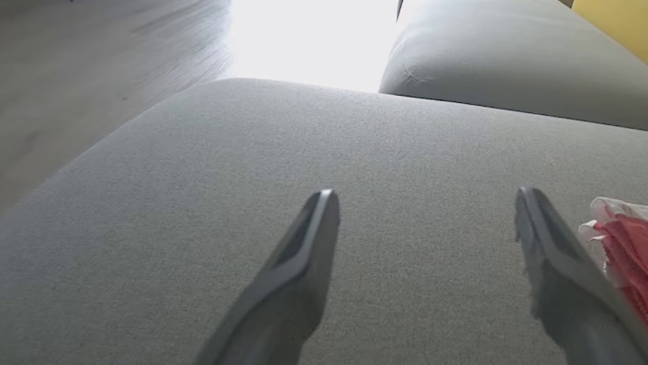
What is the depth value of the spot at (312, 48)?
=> 1607 millimetres.
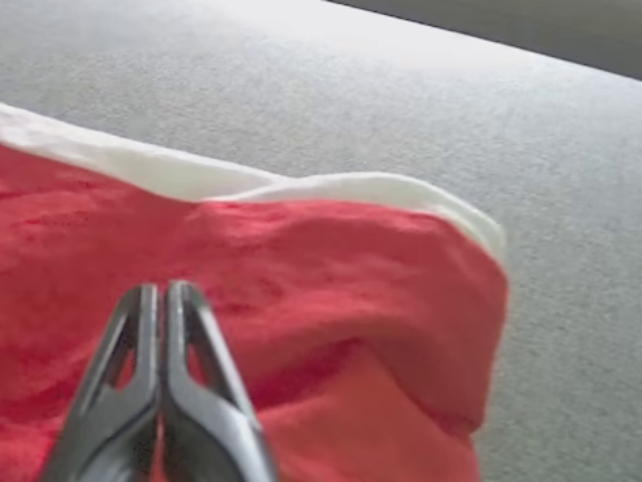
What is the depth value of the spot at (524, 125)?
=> 289 millimetres.
